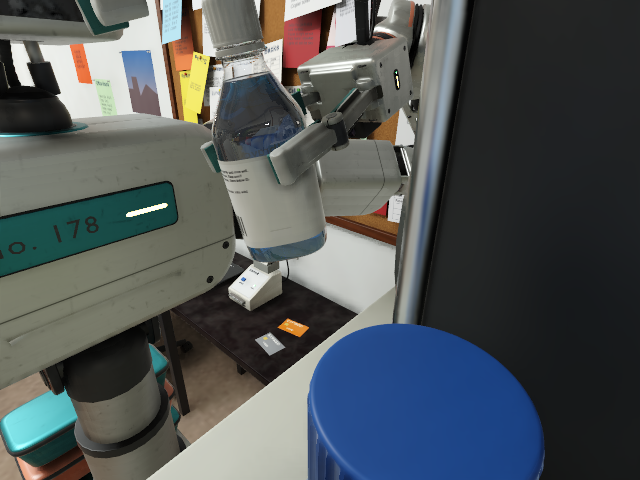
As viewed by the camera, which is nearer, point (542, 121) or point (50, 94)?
point (542, 121)

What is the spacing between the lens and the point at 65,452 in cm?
73.4

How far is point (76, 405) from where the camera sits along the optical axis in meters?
0.532

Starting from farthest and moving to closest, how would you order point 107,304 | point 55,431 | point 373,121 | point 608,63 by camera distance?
1. point 55,431
2. point 107,304
3. point 373,121
4. point 608,63

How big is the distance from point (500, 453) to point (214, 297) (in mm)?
1329

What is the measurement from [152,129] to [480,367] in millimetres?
457

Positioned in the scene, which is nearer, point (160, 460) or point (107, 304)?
point (107, 304)

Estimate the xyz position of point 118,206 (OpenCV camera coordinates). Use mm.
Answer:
(-232, -39, 418)

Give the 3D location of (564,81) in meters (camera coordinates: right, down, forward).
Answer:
(0.062, -0.040, 0.091)

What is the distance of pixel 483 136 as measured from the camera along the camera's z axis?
0.108 m

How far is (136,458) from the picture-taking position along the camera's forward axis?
1.899 feet

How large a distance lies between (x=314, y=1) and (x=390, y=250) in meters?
0.682

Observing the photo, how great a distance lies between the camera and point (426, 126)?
0.116 meters

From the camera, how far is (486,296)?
12.4cm

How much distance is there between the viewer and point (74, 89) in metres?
2.330

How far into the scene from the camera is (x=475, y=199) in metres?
0.116

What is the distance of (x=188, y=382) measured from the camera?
1843 millimetres

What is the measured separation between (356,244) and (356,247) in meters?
0.010

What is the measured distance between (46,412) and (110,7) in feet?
2.736

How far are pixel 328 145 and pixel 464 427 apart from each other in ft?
0.801

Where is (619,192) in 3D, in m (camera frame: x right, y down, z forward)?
(0.075, -0.012, 0.091)

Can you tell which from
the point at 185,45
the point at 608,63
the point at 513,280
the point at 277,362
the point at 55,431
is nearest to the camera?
the point at 608,63

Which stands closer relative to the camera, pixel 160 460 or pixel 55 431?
pixel 160 460
